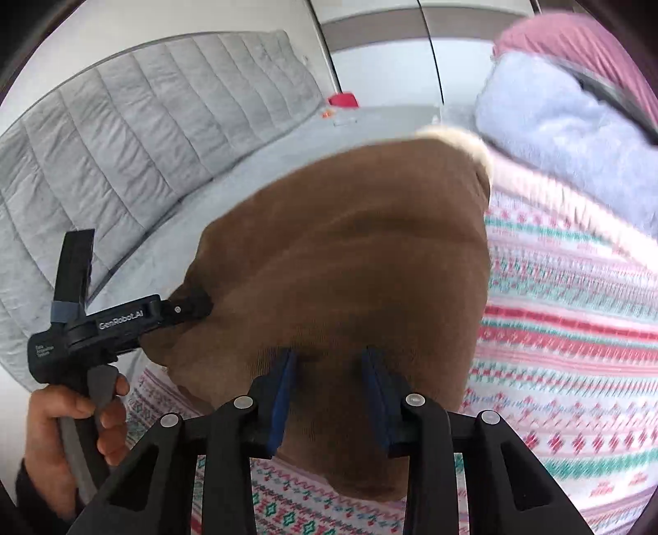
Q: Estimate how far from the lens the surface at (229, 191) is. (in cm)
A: Around 58.0 cm.
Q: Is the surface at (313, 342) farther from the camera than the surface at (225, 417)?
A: Yes
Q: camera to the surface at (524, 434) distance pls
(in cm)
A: That's 13.5 cm.
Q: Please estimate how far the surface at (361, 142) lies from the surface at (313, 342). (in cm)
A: Approximately 65.1 cm.
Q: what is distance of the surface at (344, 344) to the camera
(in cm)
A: Estimated at 11.3 cm.
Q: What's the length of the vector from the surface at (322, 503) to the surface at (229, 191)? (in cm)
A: Best guess: 65.3 cm.
